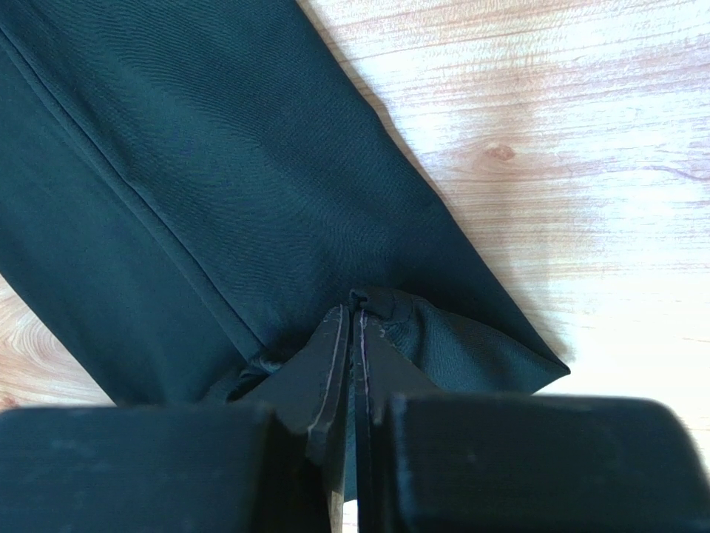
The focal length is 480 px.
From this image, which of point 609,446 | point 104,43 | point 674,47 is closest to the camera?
point 609,446

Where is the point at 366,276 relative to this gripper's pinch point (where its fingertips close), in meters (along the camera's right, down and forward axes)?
(0.007, -0.013, 0.044)

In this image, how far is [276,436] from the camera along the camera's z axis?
41mm

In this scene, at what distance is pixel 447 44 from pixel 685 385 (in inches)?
5.79

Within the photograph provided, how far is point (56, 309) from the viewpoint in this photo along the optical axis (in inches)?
10.59

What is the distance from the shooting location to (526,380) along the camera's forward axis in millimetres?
181

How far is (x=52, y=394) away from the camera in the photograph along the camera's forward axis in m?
0.318

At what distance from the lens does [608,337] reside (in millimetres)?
175

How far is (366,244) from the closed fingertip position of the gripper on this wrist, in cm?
4.6

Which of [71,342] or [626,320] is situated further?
[71,342]

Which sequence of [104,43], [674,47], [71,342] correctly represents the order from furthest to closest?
[71,342], [104,43], [674,47]

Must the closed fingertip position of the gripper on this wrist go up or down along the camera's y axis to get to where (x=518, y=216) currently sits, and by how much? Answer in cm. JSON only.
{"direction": "up", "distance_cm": 3.4}

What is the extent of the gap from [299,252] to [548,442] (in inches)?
6.79

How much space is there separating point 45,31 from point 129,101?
45mm

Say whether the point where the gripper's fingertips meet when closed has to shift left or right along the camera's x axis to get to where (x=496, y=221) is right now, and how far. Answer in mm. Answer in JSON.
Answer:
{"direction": "right", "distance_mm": 53}

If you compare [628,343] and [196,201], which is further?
[196,201]

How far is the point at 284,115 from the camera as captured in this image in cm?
17.6

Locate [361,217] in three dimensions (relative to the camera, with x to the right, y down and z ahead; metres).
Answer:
(0.002, -0.019, 0.183)

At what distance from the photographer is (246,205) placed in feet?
0.652

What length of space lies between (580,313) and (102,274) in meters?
0.228

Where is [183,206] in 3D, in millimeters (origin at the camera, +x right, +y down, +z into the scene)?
(-75, -26, 208)

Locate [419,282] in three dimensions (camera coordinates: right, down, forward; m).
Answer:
(0.025, 0.006, 0.186)

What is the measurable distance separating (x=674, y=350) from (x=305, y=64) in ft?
0.543

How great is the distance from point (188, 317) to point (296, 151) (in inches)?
4.35

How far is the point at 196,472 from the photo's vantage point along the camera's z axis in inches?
1.23

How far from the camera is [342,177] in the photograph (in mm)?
178

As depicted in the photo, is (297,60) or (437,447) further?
(297,60)
